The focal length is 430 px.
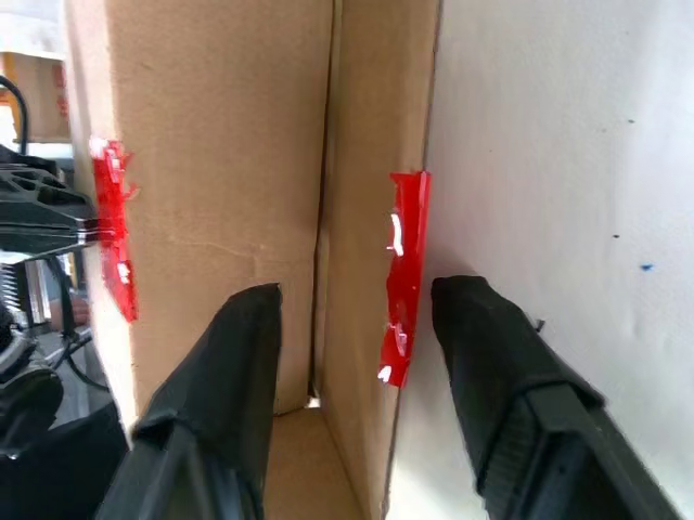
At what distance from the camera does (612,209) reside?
0.07 m

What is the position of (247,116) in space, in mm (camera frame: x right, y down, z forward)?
(-23, -36, 108)

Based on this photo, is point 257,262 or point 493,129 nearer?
point 493,129

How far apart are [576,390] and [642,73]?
0.174ft

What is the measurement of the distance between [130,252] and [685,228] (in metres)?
0.11

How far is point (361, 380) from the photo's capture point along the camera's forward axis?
11.4 cm

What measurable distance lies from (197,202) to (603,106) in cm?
8.9

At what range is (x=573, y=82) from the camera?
3.08 inches

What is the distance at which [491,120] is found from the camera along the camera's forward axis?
90 millimetres

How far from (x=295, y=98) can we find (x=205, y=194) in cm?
3.6

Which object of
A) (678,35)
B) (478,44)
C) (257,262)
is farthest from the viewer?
(257,262)

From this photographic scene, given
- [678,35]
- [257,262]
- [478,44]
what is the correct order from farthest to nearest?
[257,262] → [478,44] → [678,35]

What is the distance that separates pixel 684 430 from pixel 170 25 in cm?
12.4

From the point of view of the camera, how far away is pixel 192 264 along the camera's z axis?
11.0 cm

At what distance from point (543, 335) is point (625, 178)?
0.114 feet

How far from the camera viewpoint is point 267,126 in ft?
0.37

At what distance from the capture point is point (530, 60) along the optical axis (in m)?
0.08

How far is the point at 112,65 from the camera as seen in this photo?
0.09 m

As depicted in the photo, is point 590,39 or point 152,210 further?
point 152,210

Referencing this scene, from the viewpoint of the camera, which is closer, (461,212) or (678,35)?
(678,35)

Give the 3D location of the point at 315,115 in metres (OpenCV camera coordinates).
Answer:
(-0.007, -0.040, 0.120)

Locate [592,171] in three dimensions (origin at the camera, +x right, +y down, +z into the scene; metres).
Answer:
(0.046, -0.015, 0.076)

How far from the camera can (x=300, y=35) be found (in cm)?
10.9
